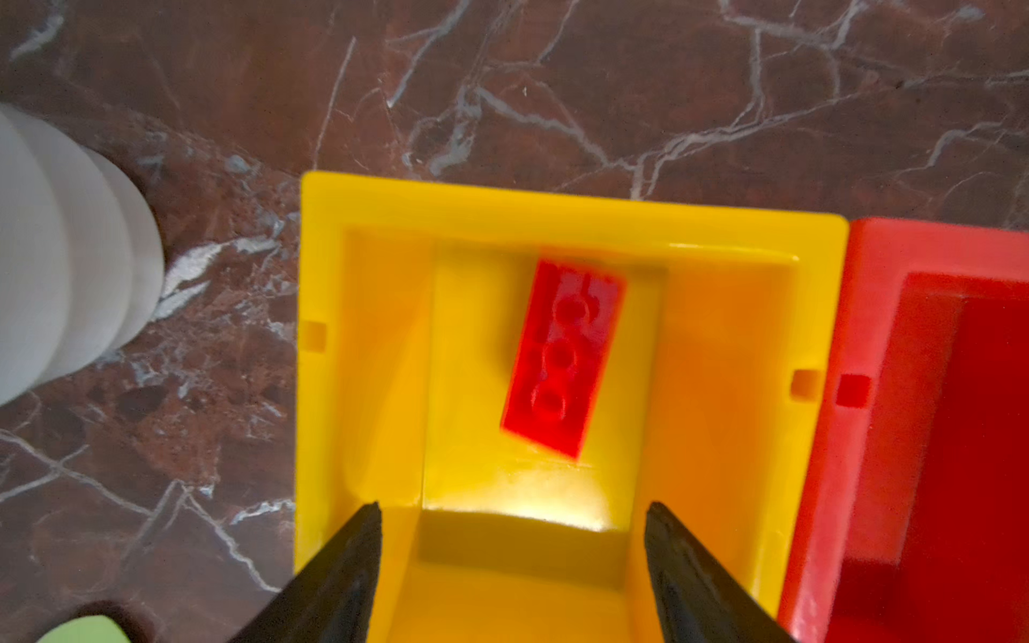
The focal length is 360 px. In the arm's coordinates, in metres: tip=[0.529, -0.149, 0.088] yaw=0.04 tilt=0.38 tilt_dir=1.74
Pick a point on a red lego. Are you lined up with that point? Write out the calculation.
Red lego: pixel (576, 296)
Spot straight below the gripper: (517, 423)
Offset right in the picture: about 0.022 m
Offset up in the picture: about 0.055 m
Picture right, in the arm's axes = (cos(yaw), sin(yaw)) = (cos(0.04), sin(0.04)) = (0.999, 0.040)
Picture up, in the arm's axes = (-sin(yaw), cos(yaw)) = (-0.040, 0.999)
Move = offset right * picture right + offset up * picture up = 0.022 * (0.999, 0.040) + 0.055 * (-0.040, 0.999) = (0.020, 0.056) m
New position = tip + move = (0.529, -0.149) + (0.020, 0.056) = (0.549, -0.093) m
Distance to move = sqrt(0.020^2 + 0.056^2) = 0.059 m
Lined up (within 0.02 m)? 0.059 >= 0.02, so no
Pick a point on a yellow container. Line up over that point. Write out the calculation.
Yellow container: pixel (512, 528)
Spot straight below the gripper: (517, 423)
Offset right in the picture: about -0.002 m
Offset up in the picture: about -0.048 m
Picture right, in the arm's axes = (cos(yaw), sin(yaw)) = (cos(0.04), sin(0.04)) = (0.999, 0.040)
Picture up, in the arm's axes = (-sin(yaw), cos(yaw)) = (-0.040, 0.999)
Move = offset right * picture right + offset up * picture up = -0.002 * (0.999, 0.040) + (-0.048) * (-0.040, 0.999) = (0.000, -0.048) m
New position = tip + move = (0.529, -0.149) + (0.000, -0.048) = (0.529, -0.197) m
Distance to move = sqrt(0.000^2 + (-0.048)^2) = 0.048 m
Lined up to begin with (within 0.02 m)? 0.048 >= 0.02, so no
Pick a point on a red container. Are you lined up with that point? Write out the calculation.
Red container: pixel (909, 559)
Spot straight below the gripper: (517, 423)
Offset right in the picture: about 0.174 m
Offset up in the picture: about -0.054 m
Picture right, in the arm's axes = (cos(yaw), sin(yaw)) = (cos(0.04), sin(0.04)) = (0.999, 0.040)
Picture up, in the arm's axes = (-sin(yaw), cos(yaw)) = (-0.040, 0.999)
Move = offset right * picture right + offset up * picture up = 0.174 * (0.999, 0.040) + (-0.054) * (-0.040, 0.999) = (0.176, -0.047) m
New position = tip + move = (0.529, -0.149) + (0.176, -0.047) = (0.705, -0.196) m
Distance to move = sqrt(0.176^2 + (-0.047)^2) = 0.182 m
Lined up (within 0.02 m)? 0.182 >= 0.02, so no
